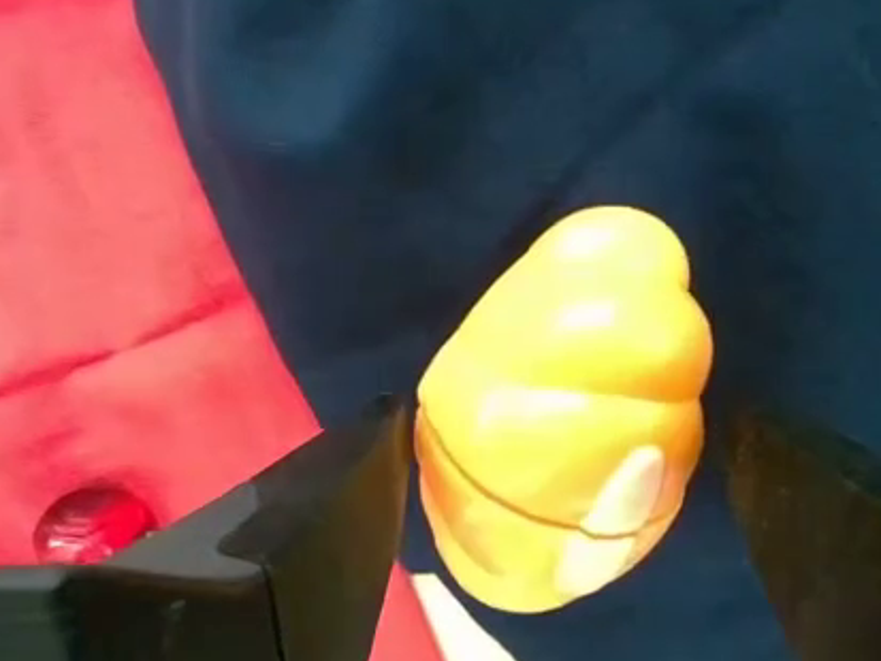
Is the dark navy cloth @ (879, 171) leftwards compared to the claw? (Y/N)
N
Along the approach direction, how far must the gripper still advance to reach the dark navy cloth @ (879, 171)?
1.5 cm
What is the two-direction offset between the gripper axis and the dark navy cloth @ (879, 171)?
right 4.9 cm, up 3.6 cm
